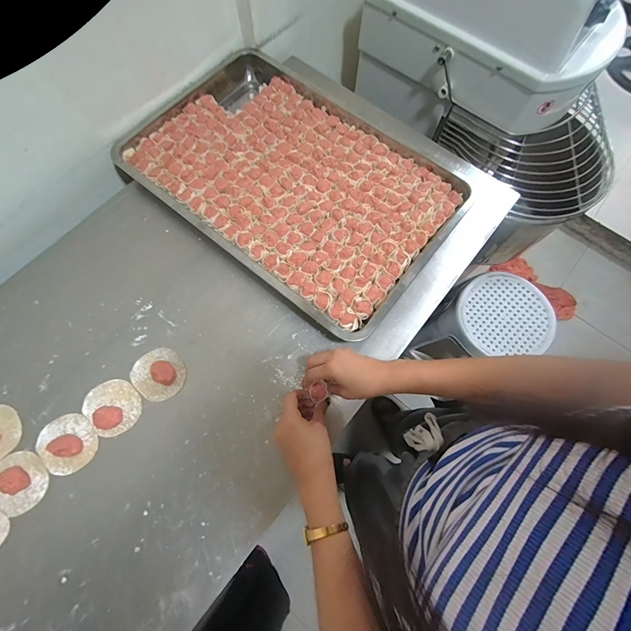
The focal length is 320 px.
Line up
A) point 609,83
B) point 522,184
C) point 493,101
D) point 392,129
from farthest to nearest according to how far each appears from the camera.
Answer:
point 609,83
point 522,184
point 493,101
point 392,129

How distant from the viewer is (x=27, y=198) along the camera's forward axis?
532 millimetres

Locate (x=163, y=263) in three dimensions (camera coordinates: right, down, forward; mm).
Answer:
(-273, -93, 574)

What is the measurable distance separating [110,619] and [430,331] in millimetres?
921

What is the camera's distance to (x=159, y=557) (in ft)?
1.428

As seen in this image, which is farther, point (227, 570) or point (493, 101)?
point (493, 101)

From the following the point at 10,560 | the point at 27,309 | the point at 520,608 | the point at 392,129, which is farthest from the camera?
the point at 392,129

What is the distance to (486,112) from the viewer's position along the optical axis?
0.734 metres

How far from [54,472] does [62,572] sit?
0.417ft

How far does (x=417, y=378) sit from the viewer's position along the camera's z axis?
1.292 ft

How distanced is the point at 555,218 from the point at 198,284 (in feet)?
2.960

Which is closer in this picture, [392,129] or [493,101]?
[392,129]

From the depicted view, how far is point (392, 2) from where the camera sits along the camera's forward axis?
71.1cm

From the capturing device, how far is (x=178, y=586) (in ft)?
1.398

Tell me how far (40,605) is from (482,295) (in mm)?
1068

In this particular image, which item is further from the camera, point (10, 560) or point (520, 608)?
point (10, 560)

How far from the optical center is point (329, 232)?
0.566 m

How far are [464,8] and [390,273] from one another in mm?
578

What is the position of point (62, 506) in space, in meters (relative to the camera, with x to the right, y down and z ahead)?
(-0.358, 0.271, 0.451)

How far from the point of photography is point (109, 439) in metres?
0.478

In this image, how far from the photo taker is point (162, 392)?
499 mm

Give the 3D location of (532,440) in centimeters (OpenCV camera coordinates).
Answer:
(14.8, 8.5, 21.7)

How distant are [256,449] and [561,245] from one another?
1684 mm
